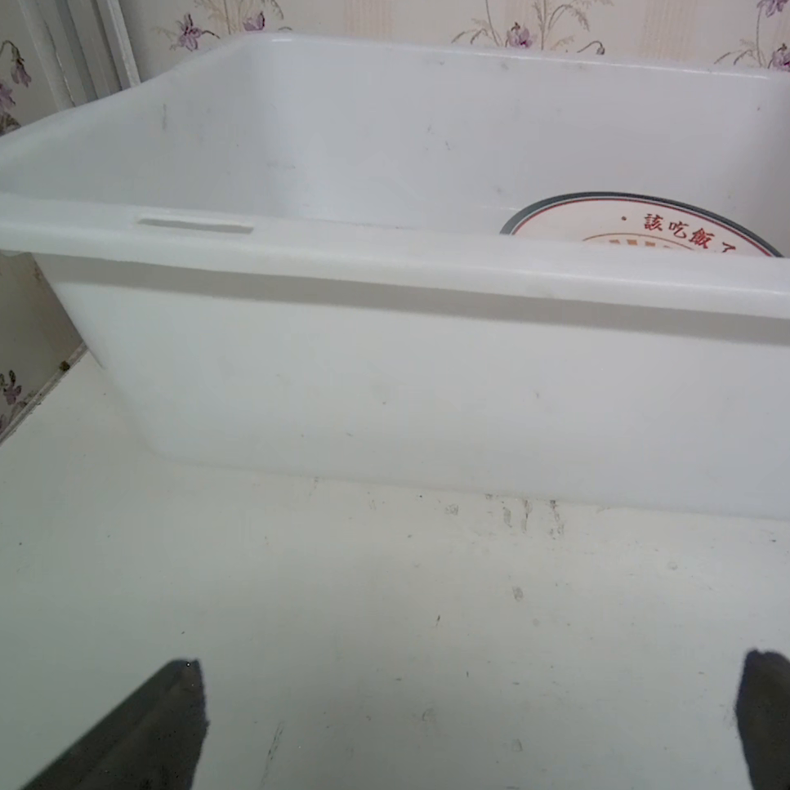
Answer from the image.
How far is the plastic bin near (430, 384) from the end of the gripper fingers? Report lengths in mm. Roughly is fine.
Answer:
Approximately 127 millimeters.
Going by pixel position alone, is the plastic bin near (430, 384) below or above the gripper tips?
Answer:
Above.
